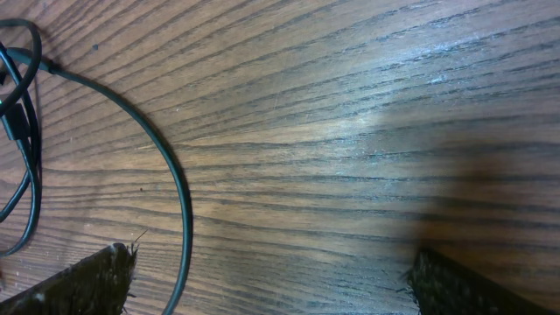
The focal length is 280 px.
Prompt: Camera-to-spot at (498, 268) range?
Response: approx. 8.8 cm

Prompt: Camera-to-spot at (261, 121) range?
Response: approx. 12.1 cm

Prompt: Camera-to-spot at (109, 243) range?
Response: approx. 17.2 cm

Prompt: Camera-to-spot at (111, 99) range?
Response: approx. 15.8 cm

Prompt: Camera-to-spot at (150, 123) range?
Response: approx. 14.9 cm

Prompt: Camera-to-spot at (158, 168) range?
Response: approx. 14.9 cm

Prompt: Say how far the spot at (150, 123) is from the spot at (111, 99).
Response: approx. 3.1 cm

